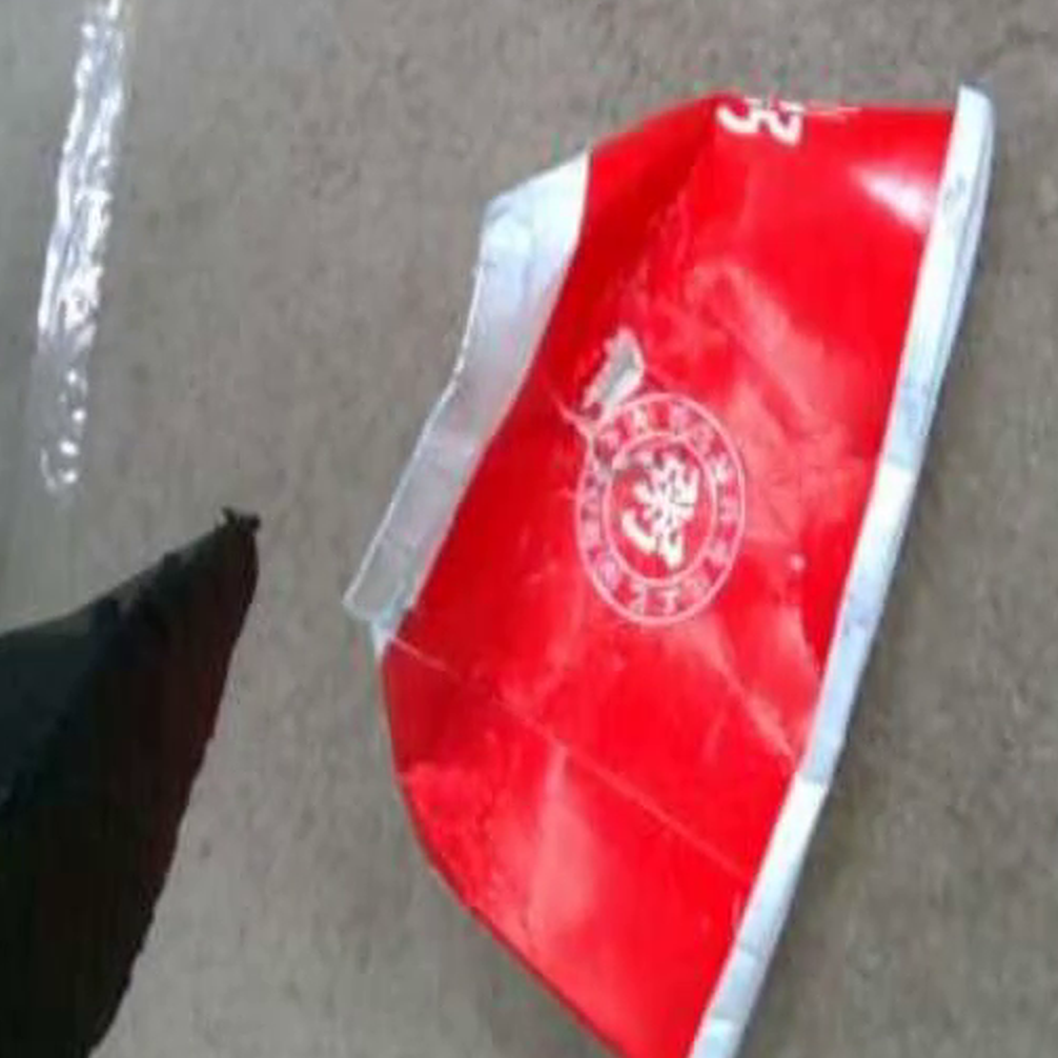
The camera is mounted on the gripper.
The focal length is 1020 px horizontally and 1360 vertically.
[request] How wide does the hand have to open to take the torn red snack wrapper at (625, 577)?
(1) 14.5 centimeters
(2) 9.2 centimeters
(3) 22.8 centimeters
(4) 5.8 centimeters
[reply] (2)
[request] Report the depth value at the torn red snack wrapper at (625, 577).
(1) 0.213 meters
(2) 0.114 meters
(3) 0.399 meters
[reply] (1)
